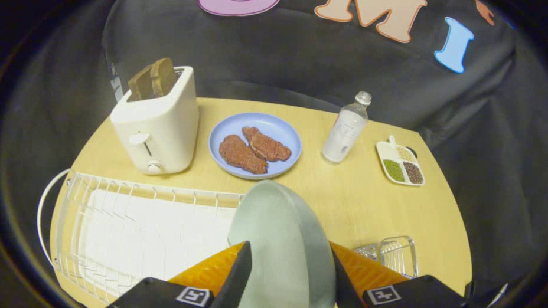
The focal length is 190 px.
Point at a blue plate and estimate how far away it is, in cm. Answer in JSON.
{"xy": [265, 121], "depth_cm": 50.1}
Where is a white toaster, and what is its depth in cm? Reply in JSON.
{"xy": [155, 123], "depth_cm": 23.6}
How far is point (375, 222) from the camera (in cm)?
38.9
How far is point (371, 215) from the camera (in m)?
0.399
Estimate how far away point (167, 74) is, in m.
0.283
